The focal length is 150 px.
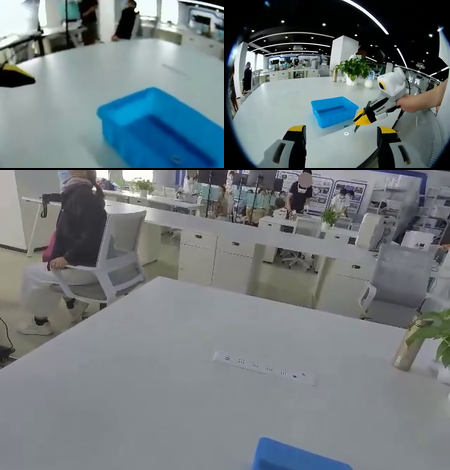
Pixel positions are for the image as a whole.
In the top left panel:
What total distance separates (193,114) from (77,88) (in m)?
0.269

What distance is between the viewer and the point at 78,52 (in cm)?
70.4

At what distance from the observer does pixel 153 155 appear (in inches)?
5.18

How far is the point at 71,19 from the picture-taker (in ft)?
5.869

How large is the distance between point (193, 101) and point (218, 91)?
15.0 cm

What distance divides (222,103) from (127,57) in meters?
0.403

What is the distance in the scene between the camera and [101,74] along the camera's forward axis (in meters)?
0.451

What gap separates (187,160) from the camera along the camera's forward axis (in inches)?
6.84

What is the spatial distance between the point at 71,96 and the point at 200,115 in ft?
0.876

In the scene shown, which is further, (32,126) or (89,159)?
(32,126)

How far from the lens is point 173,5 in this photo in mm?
5109

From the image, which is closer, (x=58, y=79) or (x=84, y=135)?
(x=84, y=135)

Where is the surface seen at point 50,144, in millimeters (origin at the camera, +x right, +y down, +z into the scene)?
(-95, 91, 200)

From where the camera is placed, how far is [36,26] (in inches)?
26.95

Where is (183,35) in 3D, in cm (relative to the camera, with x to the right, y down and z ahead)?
(126.8, -91.4, 235.5)

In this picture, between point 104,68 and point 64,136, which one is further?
point 104,68

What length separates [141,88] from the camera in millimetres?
371

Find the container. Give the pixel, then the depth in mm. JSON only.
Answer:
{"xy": [167, 144], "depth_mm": 203}
